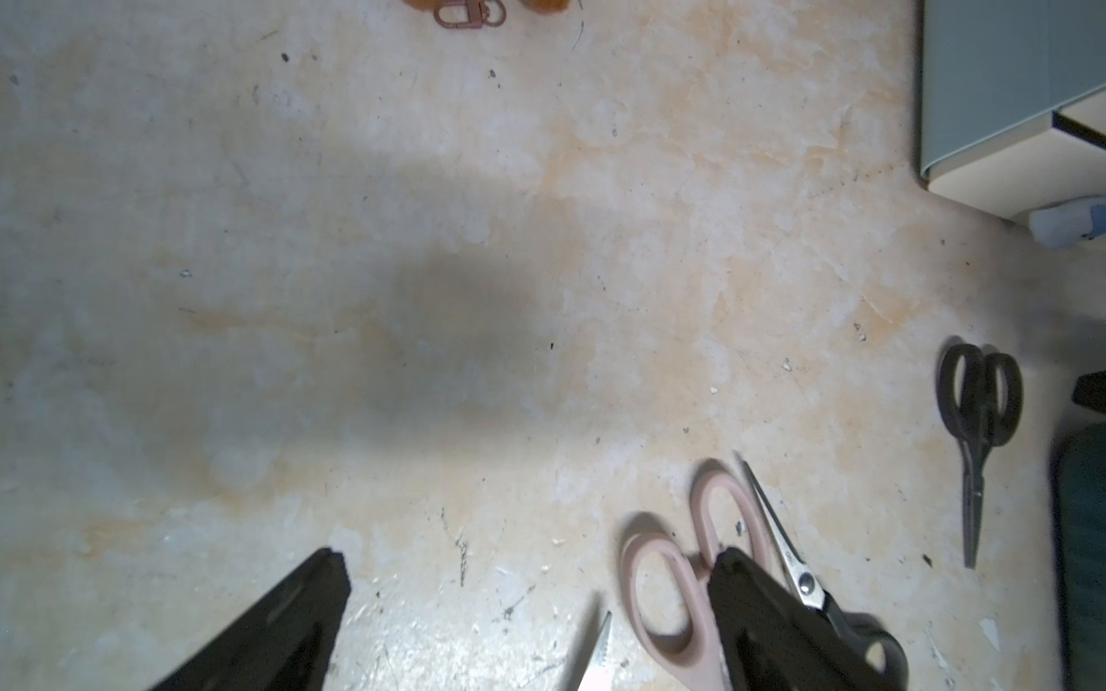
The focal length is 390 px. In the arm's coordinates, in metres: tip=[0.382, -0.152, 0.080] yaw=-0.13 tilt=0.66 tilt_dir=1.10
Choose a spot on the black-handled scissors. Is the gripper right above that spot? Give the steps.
Black-handled scissors: at (981, 416)
Spot straight below the gripper: (500, 501)
Offset right in the image ≈ 0.277 m
Offset up in the image ≈ 0.030 m
Image right, in the arm's axes = (cos(yaw), sin(yaw)) = (cos(-0.13), sin(-0.13)) = (0.992, -0.130)
Image up, in the arm's axes = (-sin(yaw), cos(yaw)) = (0.130, 0.992)
Move = offset right × image right + offset up × image up = 0.277 × (0.992, -0.130) + 0.030 × (0.130, 0.992) = (0.279, -0.006) m
New position = tip + move = (0.382, -0.152) + (0.279, -0.006) = (0.661, -0.158) m
Distance to move = √(0.279² + (-0.006)²) = 0.279 m
Lined up (within 0.02 m)? 0.279 ≥ 0.02, so no
